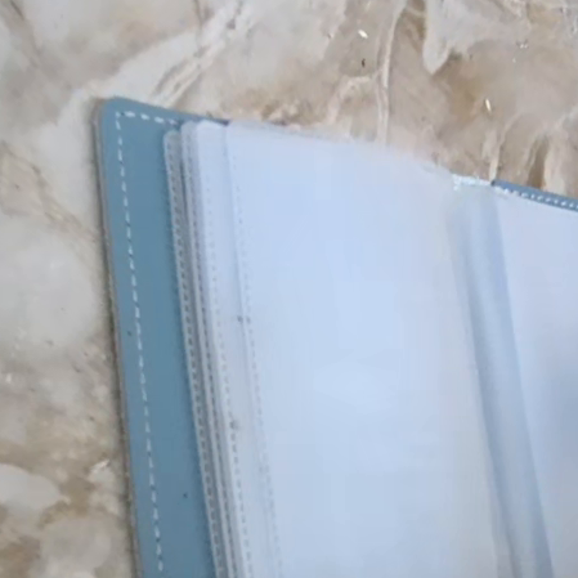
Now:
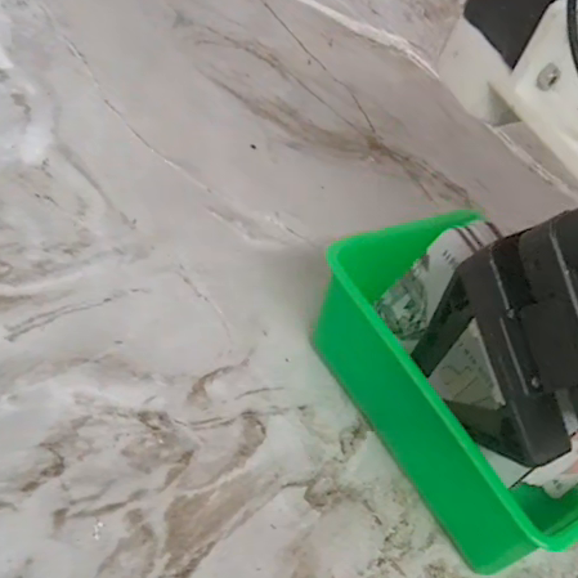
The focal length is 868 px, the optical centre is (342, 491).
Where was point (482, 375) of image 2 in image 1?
out of view
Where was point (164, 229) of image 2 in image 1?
out of view
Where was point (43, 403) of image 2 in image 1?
out of view
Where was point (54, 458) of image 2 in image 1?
out of view
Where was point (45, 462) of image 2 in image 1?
out of view
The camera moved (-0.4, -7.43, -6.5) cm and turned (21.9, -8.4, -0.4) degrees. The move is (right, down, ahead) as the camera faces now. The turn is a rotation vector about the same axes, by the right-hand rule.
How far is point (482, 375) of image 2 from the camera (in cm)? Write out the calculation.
In image 1: out of view, so can't triangulate
Depth ~ 29.3 cm
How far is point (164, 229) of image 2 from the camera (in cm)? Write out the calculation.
In image 1: out of view, so can't triangulate
Depth ~ 33.6 cm
